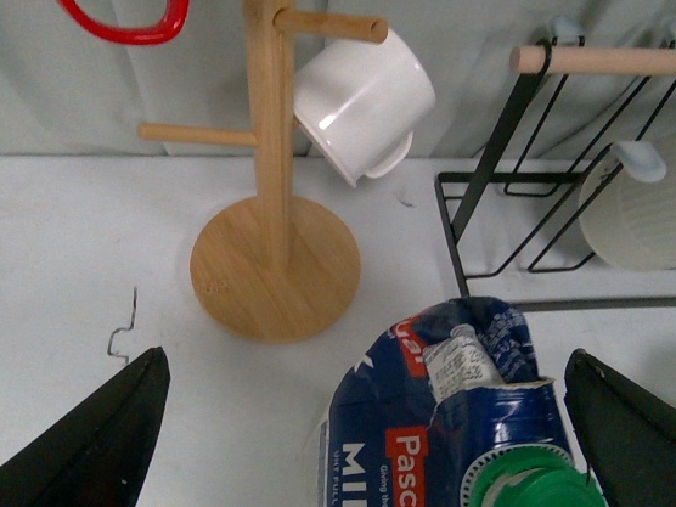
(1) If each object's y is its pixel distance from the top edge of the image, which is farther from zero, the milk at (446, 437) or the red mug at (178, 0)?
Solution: the milk
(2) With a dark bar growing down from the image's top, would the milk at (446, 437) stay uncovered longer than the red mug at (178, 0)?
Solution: yes
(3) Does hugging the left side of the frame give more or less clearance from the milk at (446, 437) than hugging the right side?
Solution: more
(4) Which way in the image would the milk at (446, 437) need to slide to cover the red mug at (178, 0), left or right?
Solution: left
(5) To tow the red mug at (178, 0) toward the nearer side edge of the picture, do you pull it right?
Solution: no
